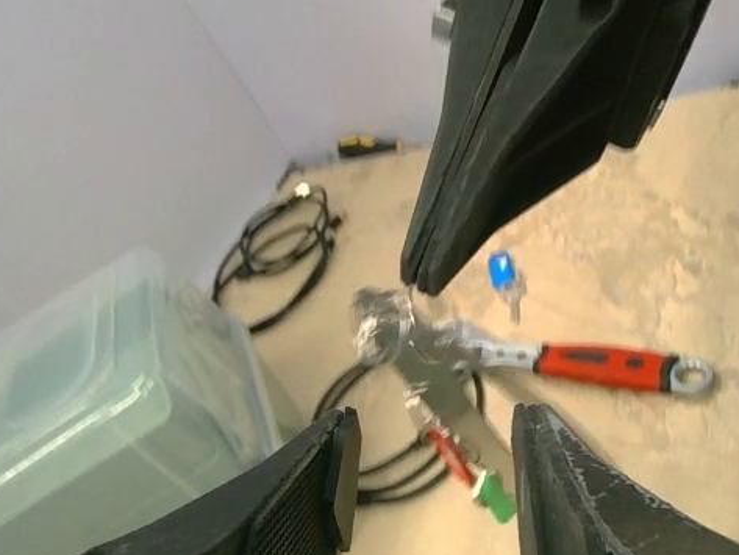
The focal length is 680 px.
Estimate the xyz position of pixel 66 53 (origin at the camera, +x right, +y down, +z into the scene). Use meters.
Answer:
(-0.337, -0.252, 0.829)

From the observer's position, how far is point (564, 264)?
609 millimetres

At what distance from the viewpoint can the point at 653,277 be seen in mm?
543

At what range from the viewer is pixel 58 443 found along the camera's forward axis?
0.393 metres

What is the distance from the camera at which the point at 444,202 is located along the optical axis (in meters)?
0.171

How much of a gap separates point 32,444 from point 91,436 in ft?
0.109

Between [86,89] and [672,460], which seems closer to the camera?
[672,460]

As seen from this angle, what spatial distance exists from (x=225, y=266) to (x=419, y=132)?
1.073 ft

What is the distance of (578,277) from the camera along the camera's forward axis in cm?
58.8

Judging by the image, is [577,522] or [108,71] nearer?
[577,522]

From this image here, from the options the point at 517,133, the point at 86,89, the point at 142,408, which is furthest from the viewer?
the point at 86,89

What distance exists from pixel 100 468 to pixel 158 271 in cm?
16.9

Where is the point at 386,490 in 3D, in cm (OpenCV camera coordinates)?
(1.5, 16.5, 52.0)

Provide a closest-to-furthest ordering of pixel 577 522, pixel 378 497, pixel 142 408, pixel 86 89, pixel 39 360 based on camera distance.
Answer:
pixel 577 522
pixel 142 408
pixel 39 360
pixel 378 497
pixel 86 89

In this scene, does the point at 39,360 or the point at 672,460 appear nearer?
the point at 672,460

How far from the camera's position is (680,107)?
2.295ft

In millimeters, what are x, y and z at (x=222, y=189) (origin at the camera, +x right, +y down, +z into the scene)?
(-200, -121, 991)

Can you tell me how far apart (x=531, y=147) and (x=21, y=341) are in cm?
43.5

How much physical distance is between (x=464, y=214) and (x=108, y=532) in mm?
347

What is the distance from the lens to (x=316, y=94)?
1002 mm

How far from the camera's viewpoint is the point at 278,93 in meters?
1.029

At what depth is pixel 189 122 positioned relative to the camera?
95.7 centimetres

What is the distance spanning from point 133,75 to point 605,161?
23.11 inches
